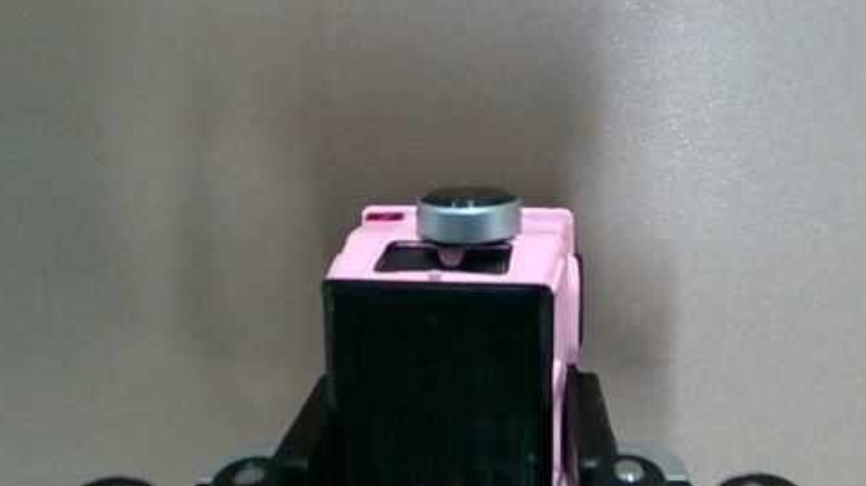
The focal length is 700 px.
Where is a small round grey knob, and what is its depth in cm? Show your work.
Location: (469, 214)
Opposite edges: (416, 216), (519, 216)
Span in the image = 519 - 416 = 103 px
Physical span ≈ 1.9 cm
Distance = focal length · physical span / span in the image = 700 · 1.9 / 103 = 12.9 cm
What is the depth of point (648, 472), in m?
0.11
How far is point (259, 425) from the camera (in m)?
0.18
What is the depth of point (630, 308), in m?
0.17
